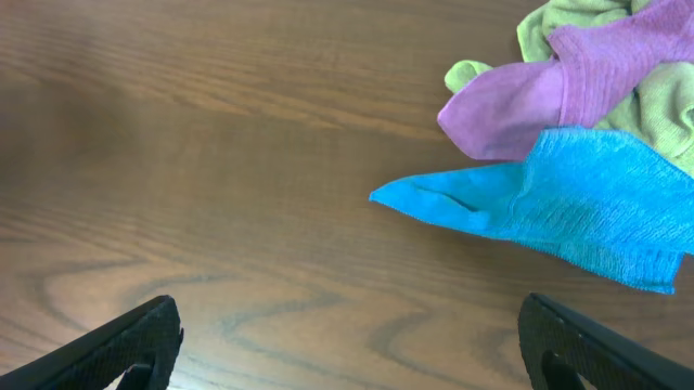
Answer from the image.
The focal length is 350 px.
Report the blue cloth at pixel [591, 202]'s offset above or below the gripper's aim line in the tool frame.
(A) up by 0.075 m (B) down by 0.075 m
(B) down by 0.075 m

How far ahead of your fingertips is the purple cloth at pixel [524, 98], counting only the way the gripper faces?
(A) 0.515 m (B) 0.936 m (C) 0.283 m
(C) 0.283 m

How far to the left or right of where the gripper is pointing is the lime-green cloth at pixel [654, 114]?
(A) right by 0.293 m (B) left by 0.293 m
(A) right by 0.293 m

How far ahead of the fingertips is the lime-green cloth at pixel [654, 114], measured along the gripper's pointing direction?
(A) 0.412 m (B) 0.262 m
(B) 0.262 m

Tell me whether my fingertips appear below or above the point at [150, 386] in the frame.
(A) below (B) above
(B) above

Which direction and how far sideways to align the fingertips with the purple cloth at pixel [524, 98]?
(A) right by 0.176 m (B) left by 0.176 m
(A) right by 0.176 m

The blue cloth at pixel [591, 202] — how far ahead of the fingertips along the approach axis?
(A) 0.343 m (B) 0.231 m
(B) 0.231 m

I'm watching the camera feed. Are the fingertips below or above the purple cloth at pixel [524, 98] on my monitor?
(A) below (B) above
(A) below

